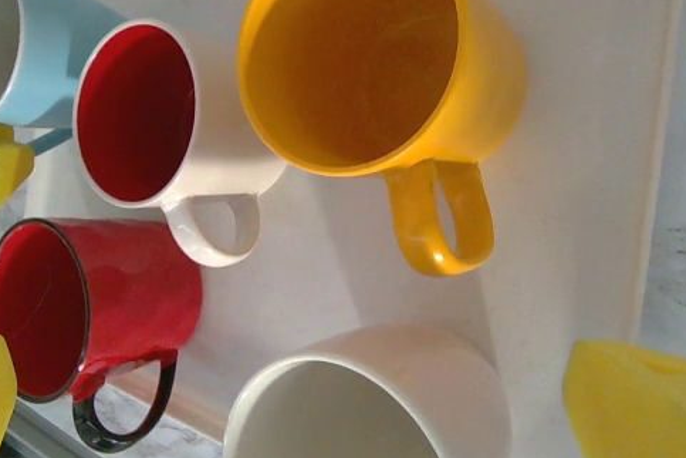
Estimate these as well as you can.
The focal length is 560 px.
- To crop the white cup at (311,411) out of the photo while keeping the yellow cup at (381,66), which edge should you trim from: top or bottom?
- Bottom.
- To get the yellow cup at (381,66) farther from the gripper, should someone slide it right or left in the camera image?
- Right.
